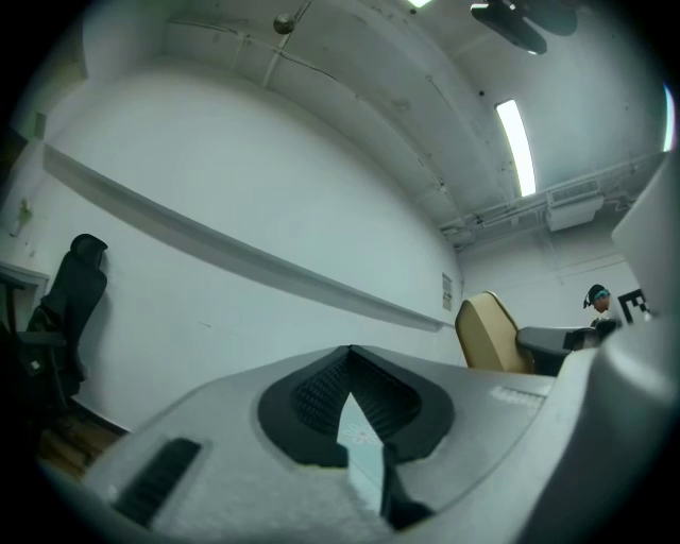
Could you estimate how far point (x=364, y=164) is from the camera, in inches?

64.4 inches

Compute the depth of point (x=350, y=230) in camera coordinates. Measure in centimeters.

132.2 centimeters

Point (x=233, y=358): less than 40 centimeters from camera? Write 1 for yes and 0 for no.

0

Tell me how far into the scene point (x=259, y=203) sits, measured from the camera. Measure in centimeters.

92.3 centimeters

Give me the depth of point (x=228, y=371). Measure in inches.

29.8 inches

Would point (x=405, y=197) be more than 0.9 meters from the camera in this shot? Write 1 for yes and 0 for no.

1

